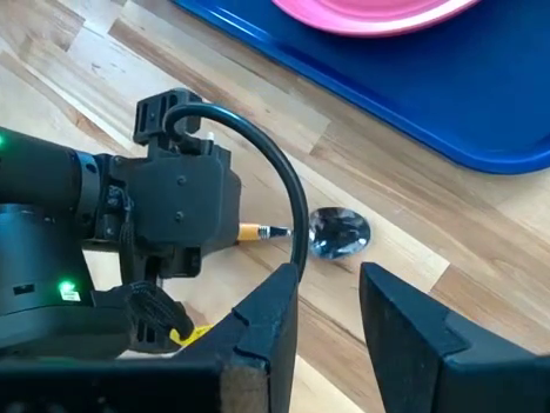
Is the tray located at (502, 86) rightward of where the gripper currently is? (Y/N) Y.
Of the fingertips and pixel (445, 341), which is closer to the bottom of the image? Pixel (445, 341).
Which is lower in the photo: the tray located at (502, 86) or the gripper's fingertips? The gripper's fingertips.
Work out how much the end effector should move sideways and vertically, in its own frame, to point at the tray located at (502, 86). Right 0.146 m and up 0.045 m.
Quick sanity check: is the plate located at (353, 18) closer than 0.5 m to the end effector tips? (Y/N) Y.
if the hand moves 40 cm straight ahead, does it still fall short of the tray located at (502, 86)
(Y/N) N.
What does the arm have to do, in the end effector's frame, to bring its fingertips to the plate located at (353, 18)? Right 0.035 m, up 0.096 m and forward 0.254 m.
